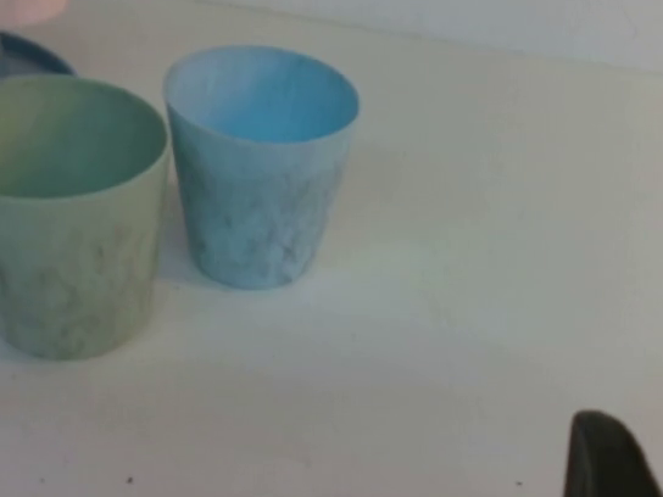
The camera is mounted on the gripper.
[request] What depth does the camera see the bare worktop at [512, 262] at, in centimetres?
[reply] Close to 39.7 centimetres.
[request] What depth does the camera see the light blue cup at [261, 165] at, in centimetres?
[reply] Close to 28.9 centimetres.
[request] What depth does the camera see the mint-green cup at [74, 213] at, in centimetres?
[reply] Close to 24.2 centimetres.
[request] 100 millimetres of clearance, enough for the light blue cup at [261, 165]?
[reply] yes
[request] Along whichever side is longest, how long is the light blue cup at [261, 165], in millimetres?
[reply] That's around 109 millimetres.
